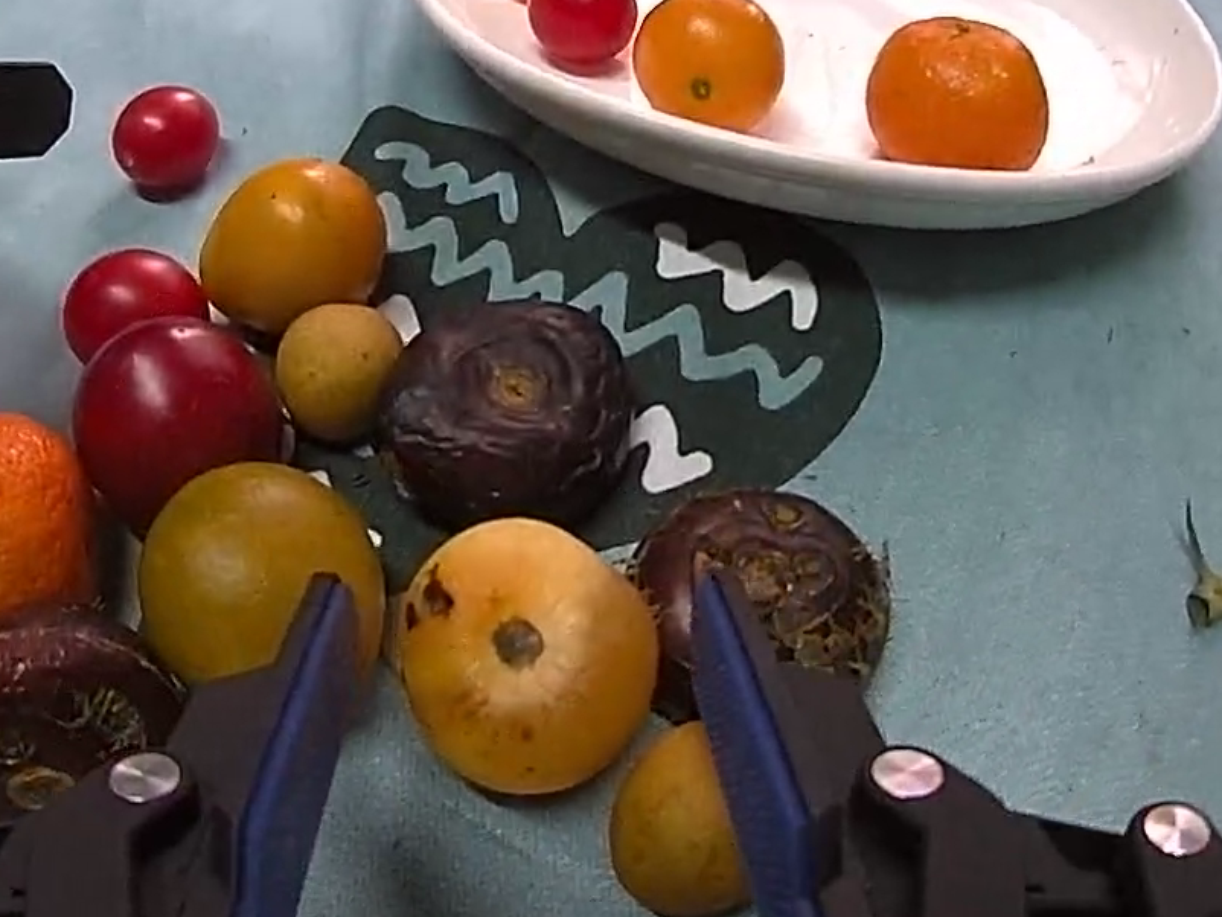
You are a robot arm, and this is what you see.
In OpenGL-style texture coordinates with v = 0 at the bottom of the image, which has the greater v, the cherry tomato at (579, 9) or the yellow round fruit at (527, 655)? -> the cherry tomato
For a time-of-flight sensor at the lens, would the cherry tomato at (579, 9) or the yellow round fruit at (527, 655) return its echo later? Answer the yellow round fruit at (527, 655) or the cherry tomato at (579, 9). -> the cherry tomato
